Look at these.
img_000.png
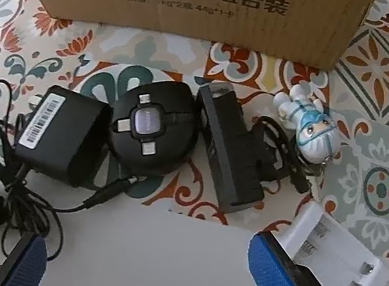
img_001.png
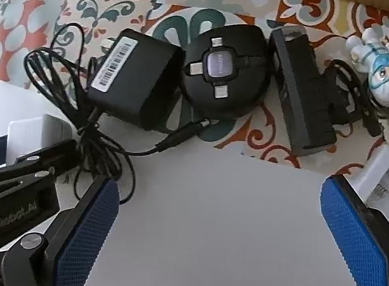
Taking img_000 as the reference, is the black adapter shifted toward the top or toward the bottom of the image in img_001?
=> toward the top
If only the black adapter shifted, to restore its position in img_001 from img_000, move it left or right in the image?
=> right
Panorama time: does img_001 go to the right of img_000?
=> no
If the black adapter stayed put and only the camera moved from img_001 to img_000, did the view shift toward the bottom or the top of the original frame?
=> the top
